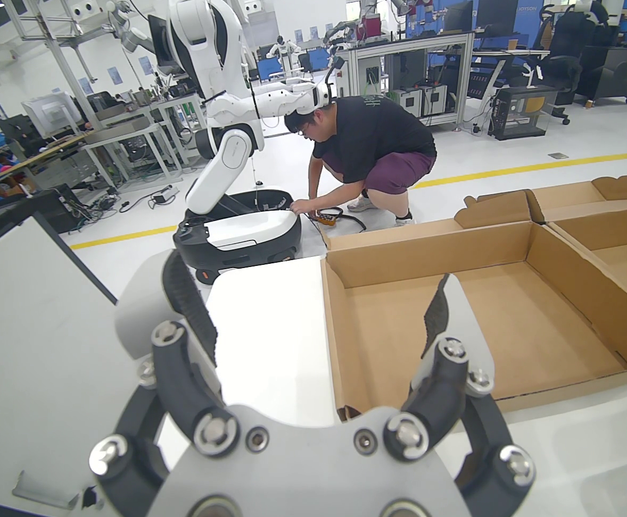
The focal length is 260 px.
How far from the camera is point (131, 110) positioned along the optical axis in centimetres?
328.4

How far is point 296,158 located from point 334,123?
2.013 meters

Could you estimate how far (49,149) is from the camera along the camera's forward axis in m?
2.828

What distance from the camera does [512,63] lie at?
2543mm

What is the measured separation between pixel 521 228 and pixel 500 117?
2926 millimetres

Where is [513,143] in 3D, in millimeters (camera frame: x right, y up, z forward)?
(1956, 1129, 2416)

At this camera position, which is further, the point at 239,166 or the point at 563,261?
the point at 239,166

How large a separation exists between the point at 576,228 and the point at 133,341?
0.537m

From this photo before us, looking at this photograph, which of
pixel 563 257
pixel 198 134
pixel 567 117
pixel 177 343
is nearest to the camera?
pixel 177 343

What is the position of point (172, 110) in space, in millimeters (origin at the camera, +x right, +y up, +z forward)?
(-1904, 2006, 3346)

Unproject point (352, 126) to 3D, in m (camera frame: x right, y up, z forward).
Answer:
(0.177, 0.595, 1.149)

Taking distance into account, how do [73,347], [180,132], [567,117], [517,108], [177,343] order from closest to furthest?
[177,343]
[73,347]
[517,108]
[567,117]
[180,132]

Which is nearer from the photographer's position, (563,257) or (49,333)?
(563,257)

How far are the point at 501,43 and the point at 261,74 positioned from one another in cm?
388.2

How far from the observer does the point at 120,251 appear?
2.185 m

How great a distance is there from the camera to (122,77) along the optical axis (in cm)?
390.0

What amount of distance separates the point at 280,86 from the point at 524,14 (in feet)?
13.774

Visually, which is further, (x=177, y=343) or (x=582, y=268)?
(x=582, y=268)

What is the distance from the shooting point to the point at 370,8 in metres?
2.669

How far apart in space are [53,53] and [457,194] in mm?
5070

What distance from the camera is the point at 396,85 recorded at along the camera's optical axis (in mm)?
2969

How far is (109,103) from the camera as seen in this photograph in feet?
11.447

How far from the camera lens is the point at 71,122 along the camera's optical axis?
321.3 centimetres
